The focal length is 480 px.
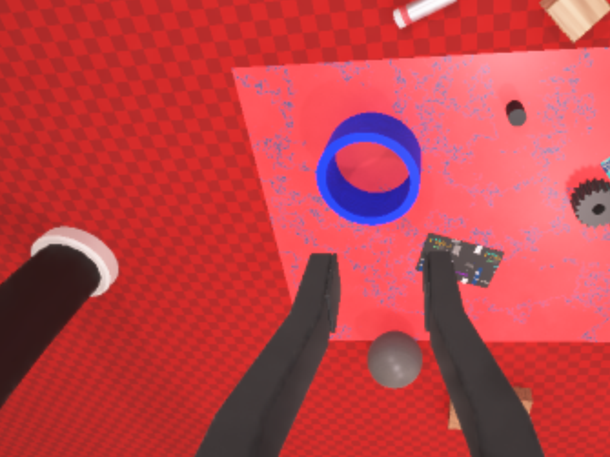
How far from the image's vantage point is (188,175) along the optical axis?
531mm

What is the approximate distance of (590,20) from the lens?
12.72 inches

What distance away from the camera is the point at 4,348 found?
0.480 metres

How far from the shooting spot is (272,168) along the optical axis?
50.1 centimetres

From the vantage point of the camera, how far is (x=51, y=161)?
1.846ft

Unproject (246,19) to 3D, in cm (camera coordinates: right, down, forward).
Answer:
(-4.4, -17.7, 42.6)

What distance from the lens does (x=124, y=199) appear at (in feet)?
1.867

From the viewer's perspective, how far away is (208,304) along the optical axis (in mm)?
634

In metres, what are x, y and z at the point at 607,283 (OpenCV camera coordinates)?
(0.331, 0.060, 0.476)

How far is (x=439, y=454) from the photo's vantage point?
71.1 cm
